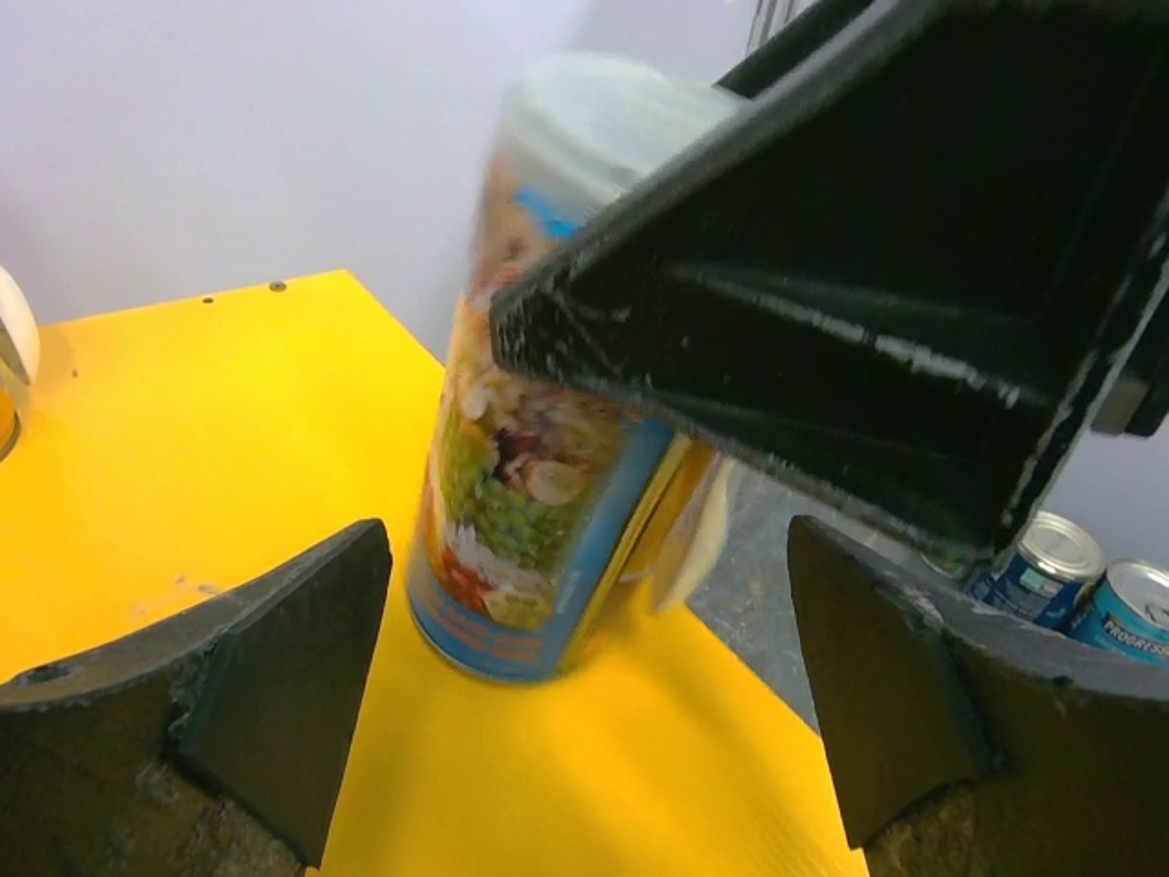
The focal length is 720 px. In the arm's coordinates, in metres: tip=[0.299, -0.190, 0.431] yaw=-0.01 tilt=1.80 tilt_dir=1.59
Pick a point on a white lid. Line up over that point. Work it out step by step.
White lid: pixel (614, 137)
Spot straight below the gripper: (584, 529)
Gap right in the picture ≈ -0.003 m
Gap up in the picture ≈ 0.017 m
Picture right, in the arm's axes = (cos(yaw), sin(yaw)) = (cos(-0.01), sin(-0.01)) = (1.000, -0.010)
Picture up, in the arm's axes = (-sin(yaw), cos(yaw)) = (0.010, 1.000)
Move = gap right · picture right + gap up · picture up = -0.003 · (1.000, -0.010) + 0.017 · (0.010, 1.000) = (-0.003, 0.017) m
New position = tip + move = (0.299, -0.190) + (-0.003, 0.017) = (0.296, -0.173) m
Distance to move = √((-0.003)² + 0.017²) = 0.017 m
Lined up to begin with (within 0.02 m)? 0.017 < 0.02, so yes
